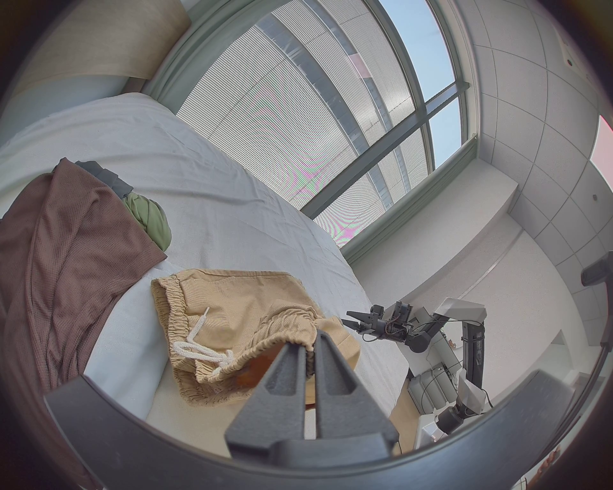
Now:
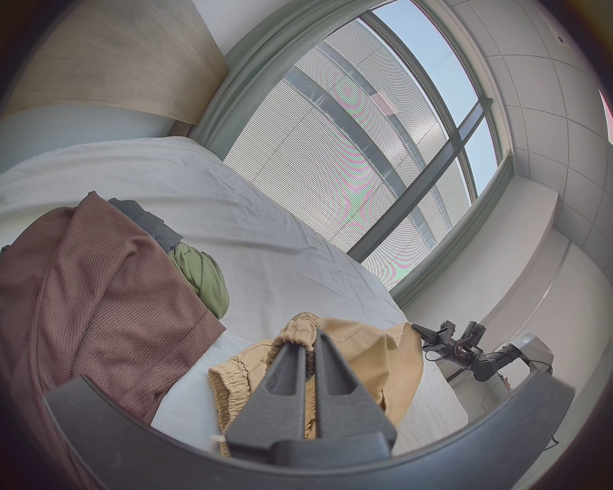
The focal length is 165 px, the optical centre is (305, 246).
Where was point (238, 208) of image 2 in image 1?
[186, 162]
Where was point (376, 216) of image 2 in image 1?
[330, 176]
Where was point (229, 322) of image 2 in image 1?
[172, 256]
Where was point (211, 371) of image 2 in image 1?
[153, 283]
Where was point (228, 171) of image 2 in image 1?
[180, 125]
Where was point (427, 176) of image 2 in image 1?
[387, 141]
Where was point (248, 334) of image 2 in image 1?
[188, 265]
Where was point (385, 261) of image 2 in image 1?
[337, 216]
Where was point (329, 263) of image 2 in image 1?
[275, 215]
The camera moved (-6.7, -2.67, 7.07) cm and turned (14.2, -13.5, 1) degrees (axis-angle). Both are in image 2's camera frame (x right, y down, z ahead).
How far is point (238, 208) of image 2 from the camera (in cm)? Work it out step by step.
In image 1: (186, 162)
Lens distortion: too large to triangulate
Depth by eye ≈ 54.5 cm
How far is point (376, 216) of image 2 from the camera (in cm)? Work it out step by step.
In image 1: (330, 176)
Lens distortion: small
With the camera's turn undone = (330, 176) rotated by (-14.2, 13.5, -1) degrees = (368, 217)
Disparity in x = 368 - 376 = -8 px, too small to triangulate
Depth by eye ≈ 147.3 cm
